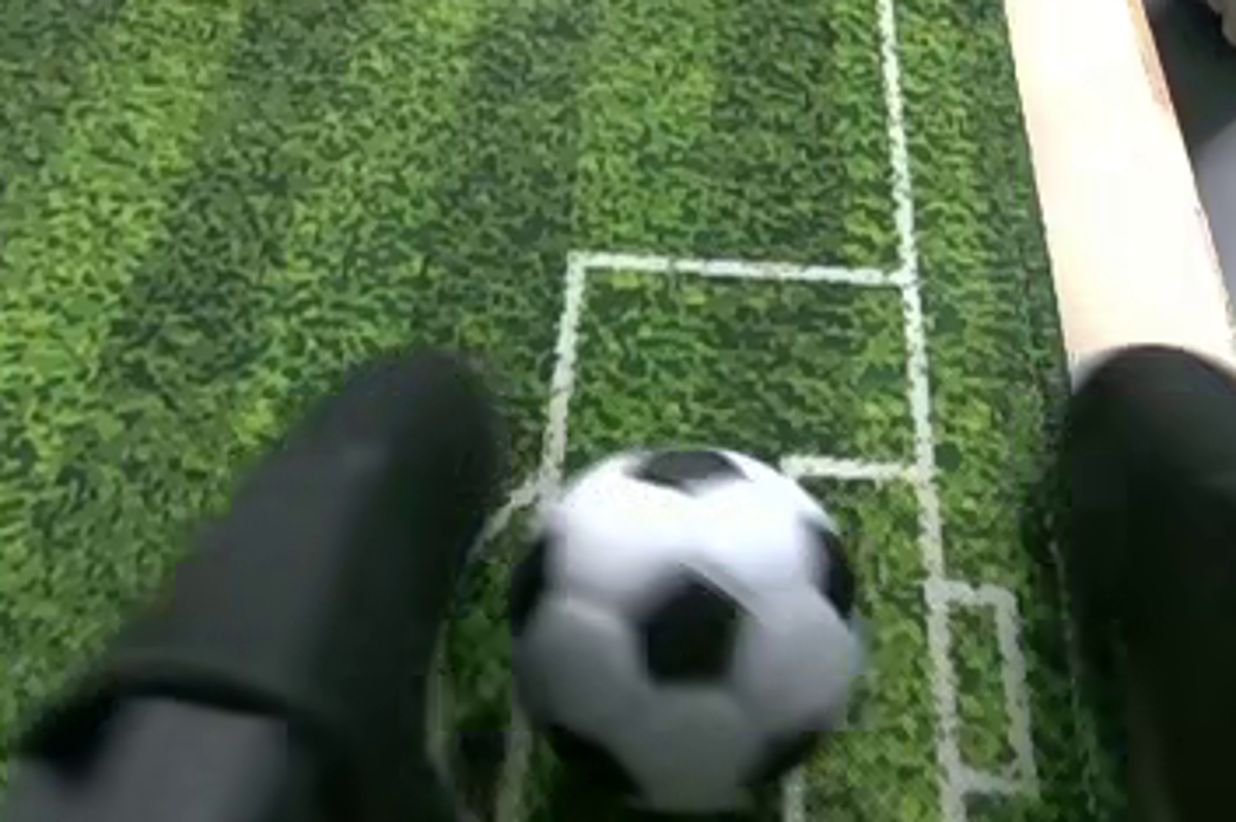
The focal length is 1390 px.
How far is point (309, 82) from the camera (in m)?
0.142
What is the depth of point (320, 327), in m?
0.121
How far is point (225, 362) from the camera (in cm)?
11.9
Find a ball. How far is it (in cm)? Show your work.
Location: (684, 624)
Opposite edges: (688, 452), (688, 809)
Apparent span = 809 − 452 = 357 px
Real span ≈ 2.4 cm
Depth = focal length × real span / apparent span = 1390 × 2.4 / 357 = 9.3 cm
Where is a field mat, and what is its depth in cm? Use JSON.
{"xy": [187, 166], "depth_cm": 13.5}
